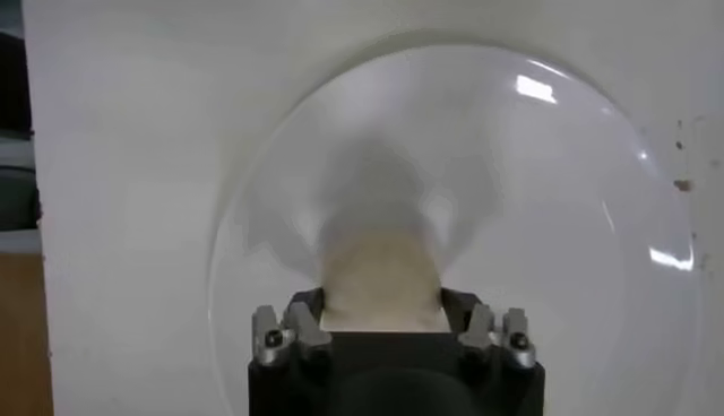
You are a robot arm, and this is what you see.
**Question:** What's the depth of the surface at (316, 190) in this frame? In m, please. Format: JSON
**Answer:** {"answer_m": 0.237}

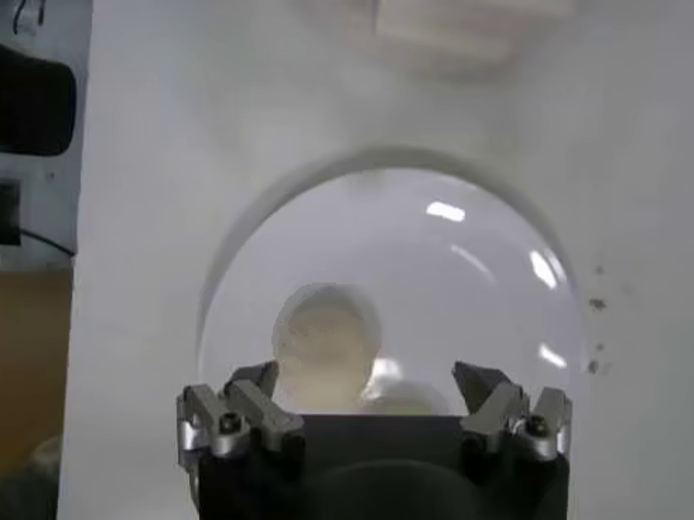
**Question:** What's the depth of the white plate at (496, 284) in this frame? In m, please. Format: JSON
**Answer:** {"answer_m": 0.396}

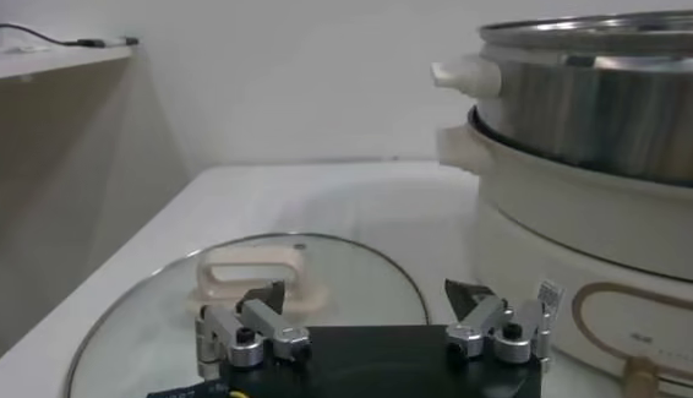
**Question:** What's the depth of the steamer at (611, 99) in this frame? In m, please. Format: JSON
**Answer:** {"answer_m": 0.210}

